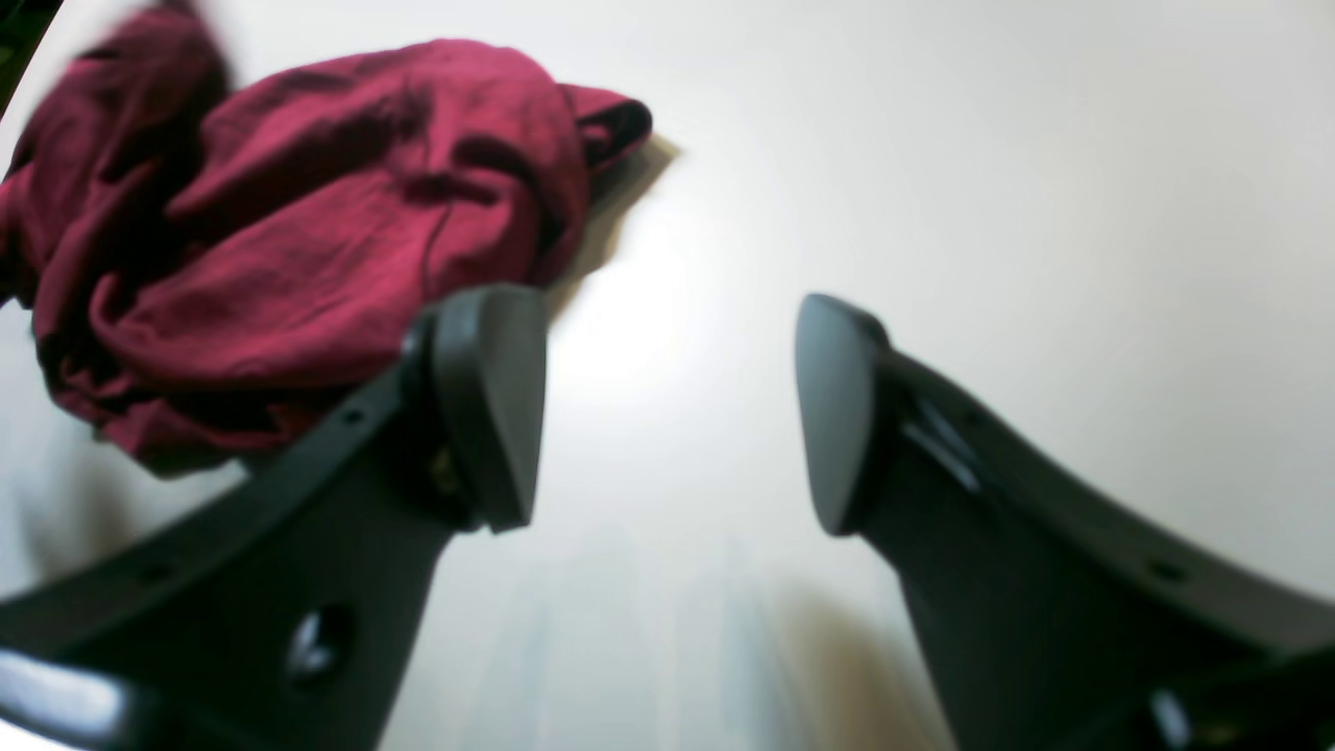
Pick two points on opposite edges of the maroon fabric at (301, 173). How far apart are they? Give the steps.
True span ≈ 22.7 cm
Edge pixels: (36, 337), (504, 49)
Span in pixels = √((504 − 36)² + (337 − 49)²) = 550 px
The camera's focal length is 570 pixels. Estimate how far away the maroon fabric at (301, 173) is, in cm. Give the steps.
Depth = focal length × true span ÷ span in pixels = 570 × 22.7 ÷ 550 = 23.5 cm
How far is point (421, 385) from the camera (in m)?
0.08
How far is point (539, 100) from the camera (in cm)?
20.7
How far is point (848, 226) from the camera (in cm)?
18.2
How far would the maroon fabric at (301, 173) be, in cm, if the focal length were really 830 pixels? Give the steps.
Depth = focal length × true span ÷ span in pixels = 830 × 22.7 ÷ 550 = 34.3 cm
